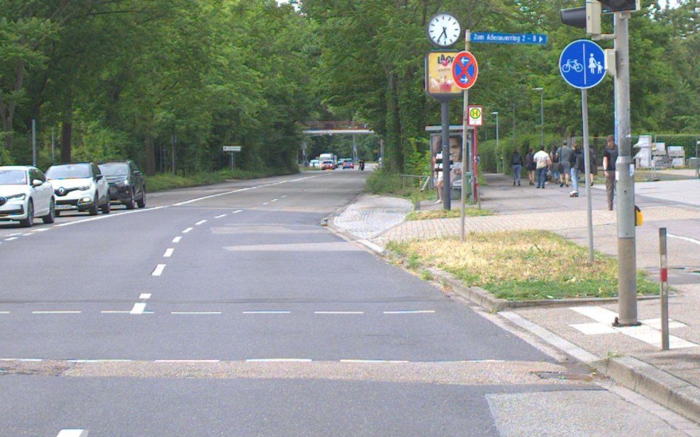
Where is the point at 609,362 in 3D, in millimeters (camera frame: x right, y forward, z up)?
(1977, 16093, -1092)

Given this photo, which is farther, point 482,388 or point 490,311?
point 490,311

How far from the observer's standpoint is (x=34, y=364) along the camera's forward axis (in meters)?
16.1

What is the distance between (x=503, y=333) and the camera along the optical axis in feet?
61.2

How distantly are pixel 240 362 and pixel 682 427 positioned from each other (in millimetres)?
4827

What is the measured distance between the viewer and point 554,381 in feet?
48.4

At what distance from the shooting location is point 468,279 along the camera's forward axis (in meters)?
25.0

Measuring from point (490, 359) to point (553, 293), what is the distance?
5.29m

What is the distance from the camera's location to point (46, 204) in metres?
50.4

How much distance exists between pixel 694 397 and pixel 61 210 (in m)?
40.6

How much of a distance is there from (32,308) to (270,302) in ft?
8.42

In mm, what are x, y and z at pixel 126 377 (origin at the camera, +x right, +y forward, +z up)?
(-1593, 15068, -1128)

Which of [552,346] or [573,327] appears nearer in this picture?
[552,346]

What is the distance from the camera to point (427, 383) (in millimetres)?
14686

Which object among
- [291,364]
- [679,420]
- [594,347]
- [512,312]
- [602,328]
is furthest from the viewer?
[512,312]

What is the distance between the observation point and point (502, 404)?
44.6 ft

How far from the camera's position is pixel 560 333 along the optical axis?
60.6ft

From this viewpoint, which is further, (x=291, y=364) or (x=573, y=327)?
(x=573, y=327)

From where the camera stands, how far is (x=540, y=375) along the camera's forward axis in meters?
15.0

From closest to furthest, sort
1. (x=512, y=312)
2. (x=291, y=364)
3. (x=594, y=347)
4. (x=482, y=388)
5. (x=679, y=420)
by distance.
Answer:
(x=679, y=420), (x=482, y=388), (x=291, y=364), (x=594, y=347), (x=512, y=312)

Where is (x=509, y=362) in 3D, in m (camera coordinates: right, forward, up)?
(1.23, 16.22, -1.10)

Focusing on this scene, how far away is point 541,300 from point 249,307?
310 cm

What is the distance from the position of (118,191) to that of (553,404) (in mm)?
48817
